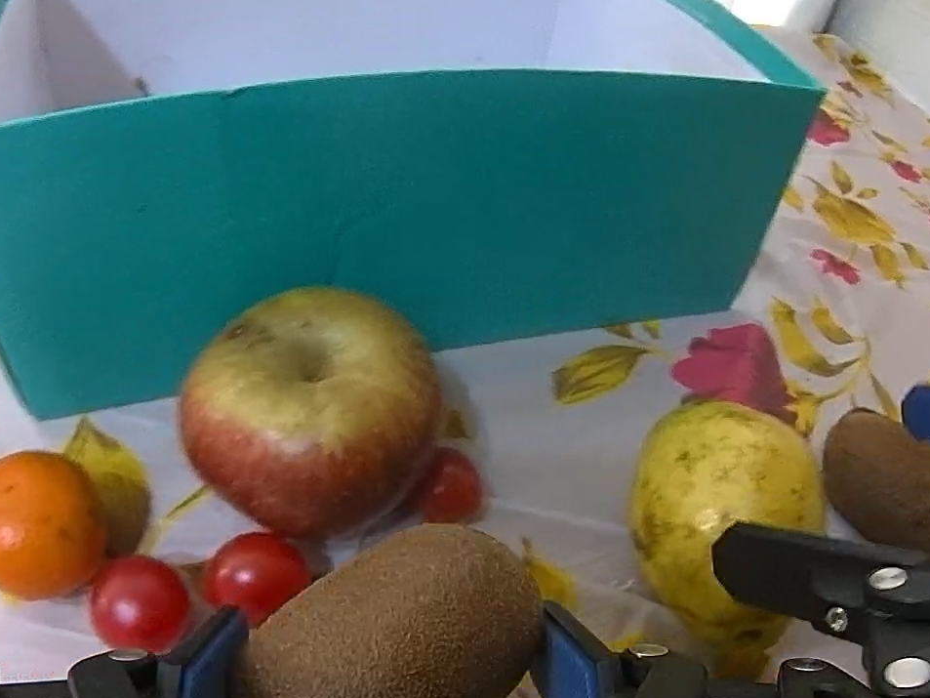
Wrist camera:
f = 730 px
Q1. Figure out whether the teal box or the kiwi located at (389, 658) is nearer the camera.
A1. The kiwi

Q2. 3.9 cm of clearance, enough for the red apple?
A2. No

Q3. Between the kiwi located at (389, 658) and the red apple located at (308, 416), how far is it?
A3. ~6.9 cm

